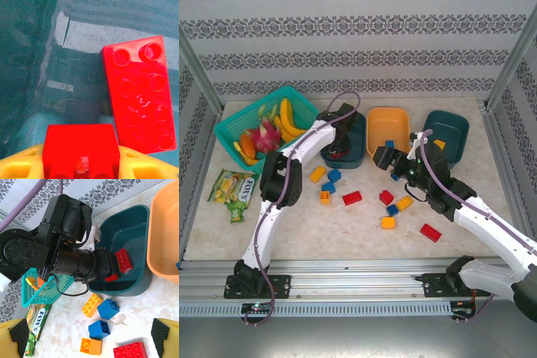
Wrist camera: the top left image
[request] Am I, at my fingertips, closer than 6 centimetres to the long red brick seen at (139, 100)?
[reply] yes
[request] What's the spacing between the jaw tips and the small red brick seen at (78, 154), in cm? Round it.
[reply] 3 centimetres
